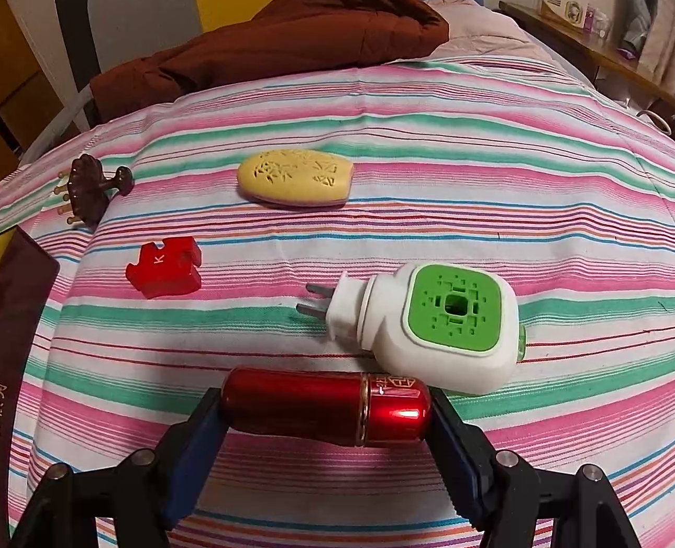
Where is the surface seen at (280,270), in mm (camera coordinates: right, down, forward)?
(-30, -2, 172)

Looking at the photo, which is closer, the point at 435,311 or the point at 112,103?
the point at 435,311

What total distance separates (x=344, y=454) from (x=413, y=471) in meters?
0.031

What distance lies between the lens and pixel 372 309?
0.387 feet

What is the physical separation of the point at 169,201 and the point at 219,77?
0.212 metres

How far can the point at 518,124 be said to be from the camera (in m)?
0.247

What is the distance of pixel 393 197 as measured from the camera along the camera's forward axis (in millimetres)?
200

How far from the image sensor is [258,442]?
12.2 cm

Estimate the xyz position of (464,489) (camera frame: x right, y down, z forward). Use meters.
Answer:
(0.033, 0.053, 0.063)

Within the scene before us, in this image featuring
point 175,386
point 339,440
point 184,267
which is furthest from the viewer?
point 184,267

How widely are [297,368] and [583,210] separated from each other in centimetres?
22.8

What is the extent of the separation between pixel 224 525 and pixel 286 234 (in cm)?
15.6

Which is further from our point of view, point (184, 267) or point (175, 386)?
point (184, 267)

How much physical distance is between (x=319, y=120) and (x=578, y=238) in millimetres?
222

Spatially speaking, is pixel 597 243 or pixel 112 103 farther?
pixel 112 103

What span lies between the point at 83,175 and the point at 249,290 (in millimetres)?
180

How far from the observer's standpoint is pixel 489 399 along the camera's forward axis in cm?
12.8

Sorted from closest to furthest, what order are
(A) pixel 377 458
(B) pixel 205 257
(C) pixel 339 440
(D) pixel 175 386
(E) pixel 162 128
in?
(C) pixel 339 440
(A) pixel 377 458
(D) pixel 175 386
(B) pixel 205 257
(E) pixel 162 128

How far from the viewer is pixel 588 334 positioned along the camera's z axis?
14.0 cm

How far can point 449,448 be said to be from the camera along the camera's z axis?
0.078 m

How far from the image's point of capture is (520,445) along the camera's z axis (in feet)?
0.373

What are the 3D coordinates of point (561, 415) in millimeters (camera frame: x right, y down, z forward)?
(111, 65, 119)

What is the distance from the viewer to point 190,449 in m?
0.069
